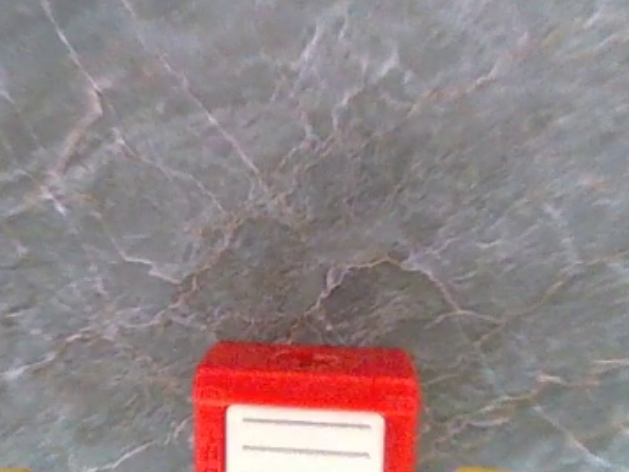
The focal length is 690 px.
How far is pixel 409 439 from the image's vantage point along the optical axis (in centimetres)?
11.7

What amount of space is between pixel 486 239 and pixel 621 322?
2.9 centimetres

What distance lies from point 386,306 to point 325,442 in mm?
30

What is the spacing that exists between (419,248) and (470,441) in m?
0.039

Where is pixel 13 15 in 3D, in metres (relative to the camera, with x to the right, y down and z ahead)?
(-0.060, -0.044, 0.133)

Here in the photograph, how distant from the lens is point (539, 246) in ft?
0.435

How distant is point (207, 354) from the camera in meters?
0.129

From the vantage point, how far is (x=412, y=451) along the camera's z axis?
118 millimetres

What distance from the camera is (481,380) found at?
5.33 inches

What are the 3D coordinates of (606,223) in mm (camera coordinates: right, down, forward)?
(53, -2, 132)

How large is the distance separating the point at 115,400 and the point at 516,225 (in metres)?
0.087

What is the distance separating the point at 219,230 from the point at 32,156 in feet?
0.136

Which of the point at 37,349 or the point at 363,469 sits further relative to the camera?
the point at 37,349

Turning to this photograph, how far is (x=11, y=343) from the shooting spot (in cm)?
14.0

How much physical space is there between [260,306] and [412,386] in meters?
0.035

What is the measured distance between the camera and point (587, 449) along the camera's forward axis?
0.445ft

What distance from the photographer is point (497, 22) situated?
0.424 ft

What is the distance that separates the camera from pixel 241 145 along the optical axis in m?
0.133

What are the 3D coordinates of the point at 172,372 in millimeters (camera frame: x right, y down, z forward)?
(-29, 28, 138)
